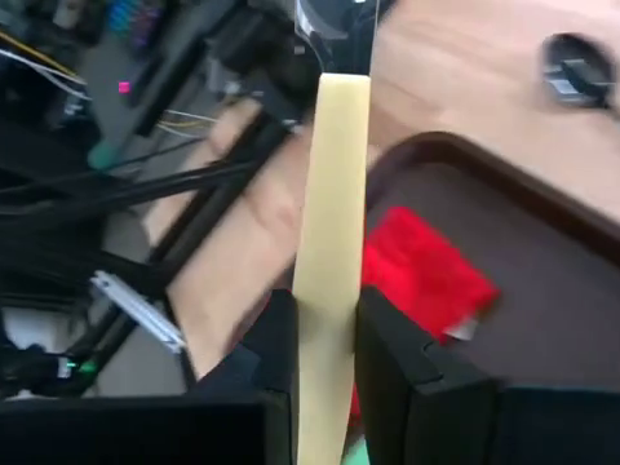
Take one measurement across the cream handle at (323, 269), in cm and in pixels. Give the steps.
Physical span ≈ 1.6 cm
Opposite edges: (295, 267), (360, 272)
Apparent span = √((360 − 295)² + (272 − 267)²) = 65 px
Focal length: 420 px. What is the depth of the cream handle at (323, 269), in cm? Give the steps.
Depth = focal length × physical span / apparent span = 420 × 1.6 / 65 = 10.3 cm
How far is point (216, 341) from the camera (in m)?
0.53
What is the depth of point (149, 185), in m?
0.54
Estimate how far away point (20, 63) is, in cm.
269.0
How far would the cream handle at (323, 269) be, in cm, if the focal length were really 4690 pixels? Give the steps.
Depth = focal length × physical span / apparent span = 4690 × 1.6 / 65 = 115.4 cm
